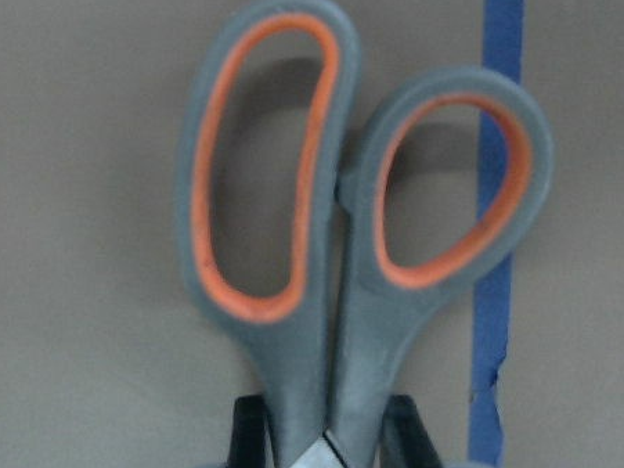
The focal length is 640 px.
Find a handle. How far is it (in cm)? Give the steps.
Location: (280, 328)
Opposite edges: (178, 218), (328, 232)
Apparent size = sqrt((328 - 178)**2 + (232 - 218)**2) = 151 px
Physical size ~ 3.5 cm
Distance = focal length * physical size / apparent size = 640 * 3.5 / 151 = 14.8 cm
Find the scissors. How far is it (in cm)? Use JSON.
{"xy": [325, 416], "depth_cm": 15.0}
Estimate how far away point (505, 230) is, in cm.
15.4
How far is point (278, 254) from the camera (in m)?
0.159
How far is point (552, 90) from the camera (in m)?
0.158
